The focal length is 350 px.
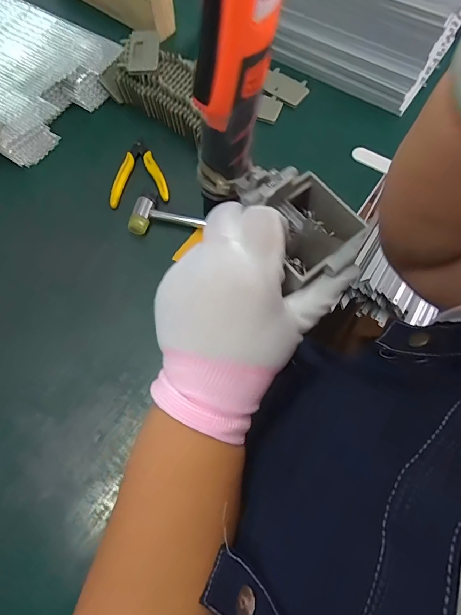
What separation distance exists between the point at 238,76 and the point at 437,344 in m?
0.190

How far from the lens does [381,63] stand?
19.47 inches

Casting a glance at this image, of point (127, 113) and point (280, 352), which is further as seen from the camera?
point (127, 113)

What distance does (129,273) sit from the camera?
44.8cm

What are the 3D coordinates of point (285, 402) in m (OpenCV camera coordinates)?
(0.043, 0.075, 0.276)

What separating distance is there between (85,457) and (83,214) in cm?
30.9

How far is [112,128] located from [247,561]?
569mm

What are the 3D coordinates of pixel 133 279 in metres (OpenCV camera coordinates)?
(-0.123, -0.035, 0.445)

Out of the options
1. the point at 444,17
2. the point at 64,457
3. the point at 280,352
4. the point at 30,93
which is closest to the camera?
the point at 280,352

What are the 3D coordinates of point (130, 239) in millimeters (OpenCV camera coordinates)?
(-130, -88, 459)

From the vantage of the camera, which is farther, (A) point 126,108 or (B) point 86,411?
(A) point 126,108

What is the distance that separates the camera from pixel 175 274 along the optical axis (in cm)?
20.4

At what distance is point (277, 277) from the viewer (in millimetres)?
189

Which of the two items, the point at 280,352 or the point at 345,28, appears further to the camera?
the point at 345,28

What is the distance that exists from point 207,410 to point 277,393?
0.103m

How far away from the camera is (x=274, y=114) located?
0.531 meters

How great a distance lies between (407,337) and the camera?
235 mm

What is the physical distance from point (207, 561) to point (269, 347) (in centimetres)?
11.9

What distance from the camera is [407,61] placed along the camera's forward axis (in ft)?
1.558

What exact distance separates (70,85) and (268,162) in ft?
1.028

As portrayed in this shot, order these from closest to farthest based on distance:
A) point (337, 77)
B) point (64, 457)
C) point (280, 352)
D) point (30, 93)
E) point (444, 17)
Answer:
point (280, 352), point (64, 457), point (444, 17), point (30, 93), point (337, 77)

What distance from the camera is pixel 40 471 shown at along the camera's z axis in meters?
0.357

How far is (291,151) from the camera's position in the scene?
1.792ft
